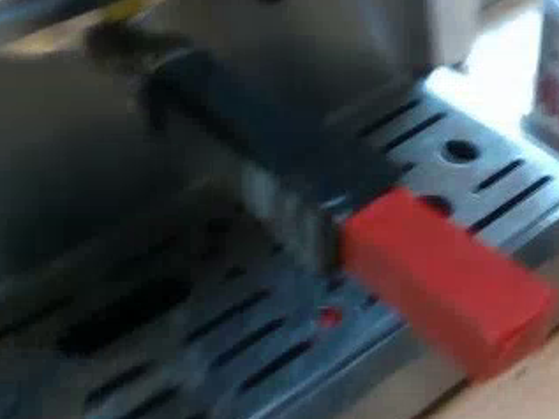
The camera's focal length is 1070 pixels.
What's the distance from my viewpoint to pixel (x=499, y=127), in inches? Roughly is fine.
around 19 inches
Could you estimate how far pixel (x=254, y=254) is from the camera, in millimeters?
around 424 millimeters
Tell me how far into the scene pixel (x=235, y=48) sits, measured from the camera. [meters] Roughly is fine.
around 0.43 meters
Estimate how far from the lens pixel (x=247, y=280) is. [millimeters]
around 413 millimeters
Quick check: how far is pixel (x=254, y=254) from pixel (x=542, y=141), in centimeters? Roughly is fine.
around 15 centimeters
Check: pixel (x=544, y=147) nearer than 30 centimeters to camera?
no
